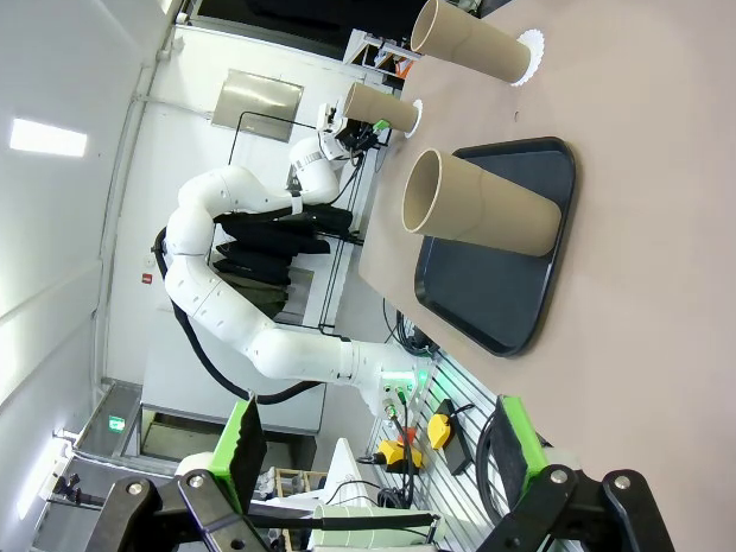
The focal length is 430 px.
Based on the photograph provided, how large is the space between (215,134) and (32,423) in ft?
10.601

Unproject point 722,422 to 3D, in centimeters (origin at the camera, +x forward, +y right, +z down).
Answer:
(21.6, 25.1, 10.1)

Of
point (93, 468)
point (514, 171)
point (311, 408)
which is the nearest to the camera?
point (514, 171)

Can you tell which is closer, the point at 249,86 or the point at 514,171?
the point at 514,171

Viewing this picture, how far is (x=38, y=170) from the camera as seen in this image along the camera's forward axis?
2.312 metres

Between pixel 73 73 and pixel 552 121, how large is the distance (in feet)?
10.881

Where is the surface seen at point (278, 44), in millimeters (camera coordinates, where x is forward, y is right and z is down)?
(4007, -934, -2431)

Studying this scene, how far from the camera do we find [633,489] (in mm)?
82

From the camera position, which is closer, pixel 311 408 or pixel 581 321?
pixel 581 321

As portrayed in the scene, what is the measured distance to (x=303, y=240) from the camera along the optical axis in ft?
13.037

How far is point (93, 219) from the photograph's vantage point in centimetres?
342.6

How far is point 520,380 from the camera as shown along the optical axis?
45.1cm

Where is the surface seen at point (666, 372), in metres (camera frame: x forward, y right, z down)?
(0.278, 0.237, 0.075)

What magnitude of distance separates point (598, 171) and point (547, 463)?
38.0 cm

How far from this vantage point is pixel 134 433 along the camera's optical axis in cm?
421.2

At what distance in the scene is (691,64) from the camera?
275mm

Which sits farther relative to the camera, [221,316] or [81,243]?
[81,243]

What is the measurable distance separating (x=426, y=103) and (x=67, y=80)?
2888 mm

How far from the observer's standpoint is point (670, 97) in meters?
0.302

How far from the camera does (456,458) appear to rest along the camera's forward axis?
761mm

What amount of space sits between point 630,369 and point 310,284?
412.2 cm

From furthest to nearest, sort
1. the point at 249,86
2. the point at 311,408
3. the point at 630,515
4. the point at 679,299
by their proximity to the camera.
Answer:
the point at 311,408
the point at 249,86
the point at 679,299
the point at 630,515

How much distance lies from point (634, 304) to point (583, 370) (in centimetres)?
8.2
